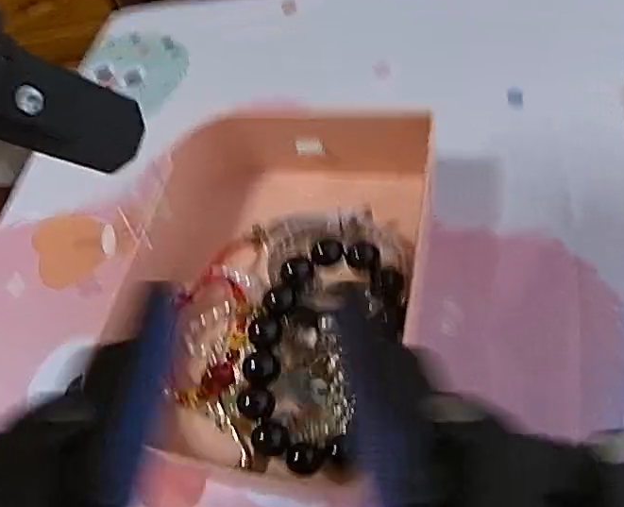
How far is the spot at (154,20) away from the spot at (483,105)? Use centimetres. Approx. 29.1 centimetres.
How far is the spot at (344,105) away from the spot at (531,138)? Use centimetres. Approx. 11.7 centimetres.
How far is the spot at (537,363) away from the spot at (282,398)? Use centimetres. Approx. 11.1 centimetres.
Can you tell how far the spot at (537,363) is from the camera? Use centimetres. Approx. 23.9 centimetres.
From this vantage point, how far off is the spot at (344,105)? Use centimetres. Approx. 35.0 centimetres.
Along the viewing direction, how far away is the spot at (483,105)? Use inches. Approx. 12.9 inches.
